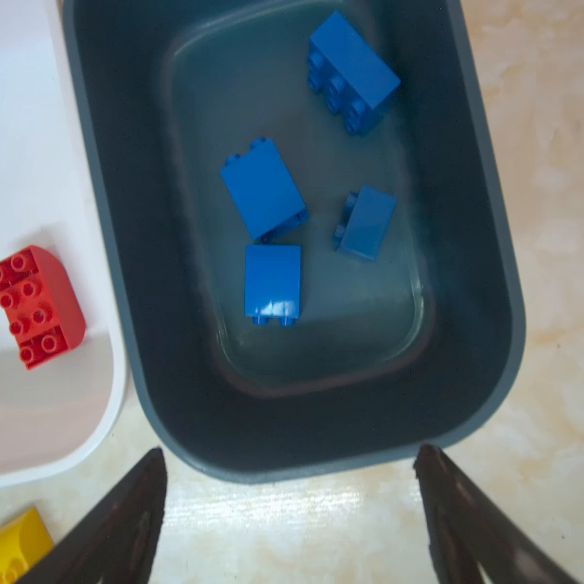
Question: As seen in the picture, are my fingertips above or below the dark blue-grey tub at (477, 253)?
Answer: below

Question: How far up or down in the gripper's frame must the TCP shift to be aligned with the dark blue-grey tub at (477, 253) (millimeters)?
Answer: up by 32

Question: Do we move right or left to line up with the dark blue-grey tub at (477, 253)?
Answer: right

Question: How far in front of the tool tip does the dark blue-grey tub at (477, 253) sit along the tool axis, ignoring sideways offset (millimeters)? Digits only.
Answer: 71

